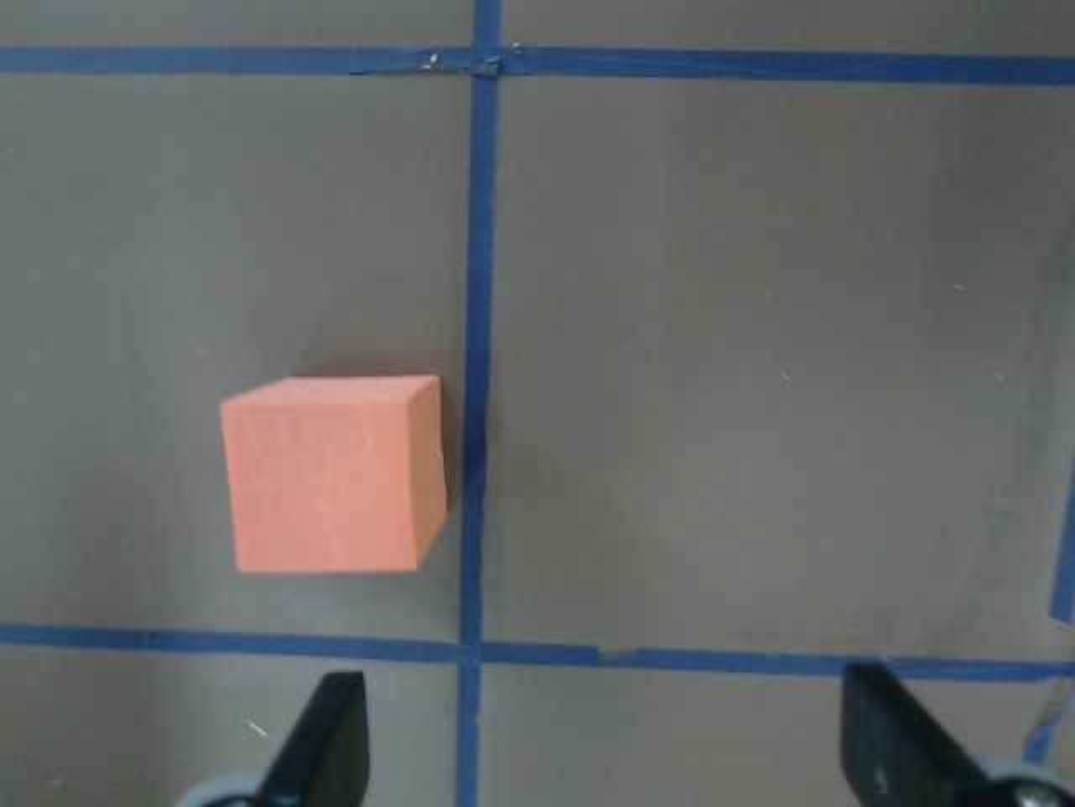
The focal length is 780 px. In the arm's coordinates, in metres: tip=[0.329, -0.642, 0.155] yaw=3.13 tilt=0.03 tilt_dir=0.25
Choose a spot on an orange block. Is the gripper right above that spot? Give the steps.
Orange block: pixel (333, 458)
Spot straight below the gripper: (586, 506)
Offset right in the image ≈ -0.082 m
Offset up in the image ≈ 0.032 m
Image right, in the arm's axes = (cos(yaw), sin(yaw)) = (cos(3.13), sin(3.13)) = (-1.000, 0.012)
Image up, in the arm's axes = (-sin(yaw), cos(yaw)) = (-0.012, -1.000)
Move = offset right × image right + offset up × image up = -0.082 × (-1.000, 0.012) + 0.032 × (-0.012, -1.000) = (0.082, -0.033) m
Goal = tip + move = (0.329, -0.642) + (0.082, -0.033) = (0.411, -0.675) m
Distance to move = √(0.082² + (-0.033)²) = 0.088 m
Lined up (within 0.02 m)? 0.088 ≥ 0.02, so no
